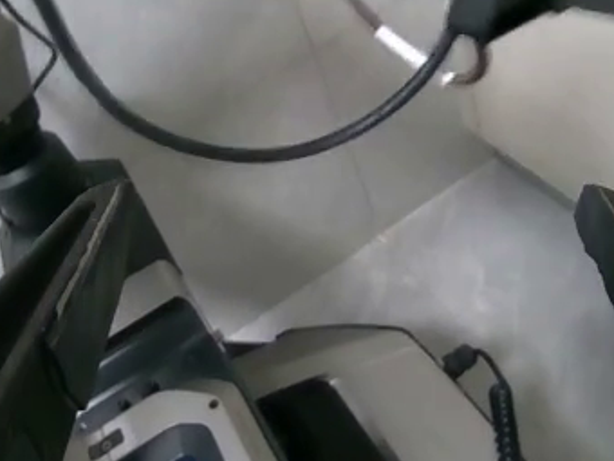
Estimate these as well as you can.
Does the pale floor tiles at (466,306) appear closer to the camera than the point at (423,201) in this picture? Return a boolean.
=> true
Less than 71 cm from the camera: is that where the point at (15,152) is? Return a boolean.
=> true
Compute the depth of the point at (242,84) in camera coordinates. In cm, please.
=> 83.8 cm
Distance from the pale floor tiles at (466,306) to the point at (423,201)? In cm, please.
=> 24.3 cm
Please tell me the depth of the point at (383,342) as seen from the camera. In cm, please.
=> 69.0 cm
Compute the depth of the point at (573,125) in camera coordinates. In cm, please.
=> 80.0 cm
